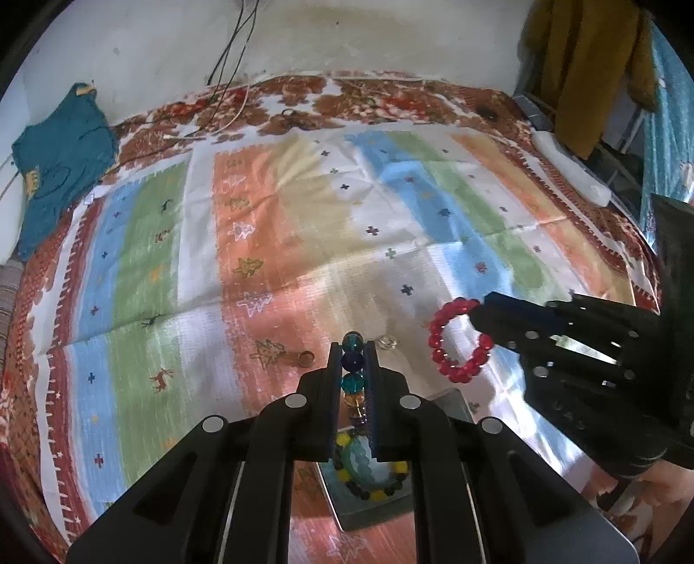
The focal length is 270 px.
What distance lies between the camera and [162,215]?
37.0 centimetres

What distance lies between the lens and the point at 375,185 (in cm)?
46.3

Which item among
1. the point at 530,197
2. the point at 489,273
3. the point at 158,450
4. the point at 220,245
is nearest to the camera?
the point at 158,450

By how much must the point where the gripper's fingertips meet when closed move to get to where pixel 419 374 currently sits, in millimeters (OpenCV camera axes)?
(77, 65, 155)

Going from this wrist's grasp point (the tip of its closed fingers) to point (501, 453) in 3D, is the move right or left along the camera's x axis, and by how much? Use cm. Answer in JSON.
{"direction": "right", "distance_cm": 3.8}

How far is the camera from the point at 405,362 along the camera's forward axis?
29.4 cm

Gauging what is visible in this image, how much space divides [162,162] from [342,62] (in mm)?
680

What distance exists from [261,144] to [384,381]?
59.1 cm

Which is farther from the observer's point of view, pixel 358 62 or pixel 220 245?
pixel 358 62

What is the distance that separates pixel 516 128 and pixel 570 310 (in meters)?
1.05

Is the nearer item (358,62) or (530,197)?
(530,197)

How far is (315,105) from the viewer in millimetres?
635

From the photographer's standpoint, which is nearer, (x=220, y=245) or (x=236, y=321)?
(x=236, y=321)

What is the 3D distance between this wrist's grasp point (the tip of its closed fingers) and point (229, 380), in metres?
0.19

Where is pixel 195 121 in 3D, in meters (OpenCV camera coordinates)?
(-0.441, -0.466, 0.549)

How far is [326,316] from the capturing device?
0.32 meters

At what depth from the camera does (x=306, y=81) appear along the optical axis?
2.170 feet

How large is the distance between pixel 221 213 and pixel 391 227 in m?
0.28

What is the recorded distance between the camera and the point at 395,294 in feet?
1.12

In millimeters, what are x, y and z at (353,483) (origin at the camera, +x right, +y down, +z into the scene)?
(1, 189, 205)

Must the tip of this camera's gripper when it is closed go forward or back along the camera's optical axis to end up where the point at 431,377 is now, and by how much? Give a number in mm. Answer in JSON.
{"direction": "forward", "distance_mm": 152}

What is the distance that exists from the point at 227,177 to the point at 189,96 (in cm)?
54.2

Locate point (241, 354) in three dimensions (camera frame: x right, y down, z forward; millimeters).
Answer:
(-123, 76, 273)

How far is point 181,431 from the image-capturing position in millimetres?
208

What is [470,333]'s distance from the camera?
12.58 inches

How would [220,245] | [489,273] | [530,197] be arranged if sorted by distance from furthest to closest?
[530,197] → [489,273] → [220,245]

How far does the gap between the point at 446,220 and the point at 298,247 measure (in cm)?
25.0
